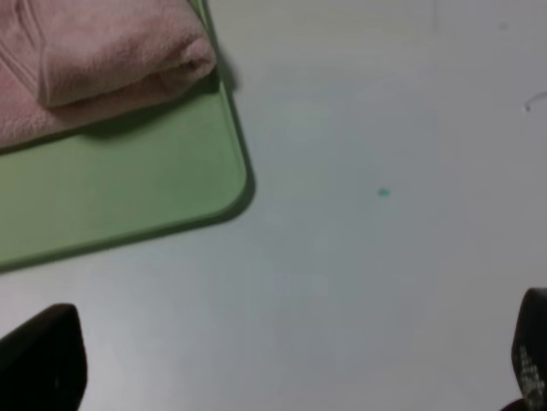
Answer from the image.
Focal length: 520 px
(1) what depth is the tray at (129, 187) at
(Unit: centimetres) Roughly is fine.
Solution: 38 centimeters
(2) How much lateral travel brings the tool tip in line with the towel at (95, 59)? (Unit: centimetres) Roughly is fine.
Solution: 13 centimeters left
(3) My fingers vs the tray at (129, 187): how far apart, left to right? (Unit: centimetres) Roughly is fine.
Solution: 11 centimeters left
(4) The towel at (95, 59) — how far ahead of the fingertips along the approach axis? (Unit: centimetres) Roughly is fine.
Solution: 27 centimeters
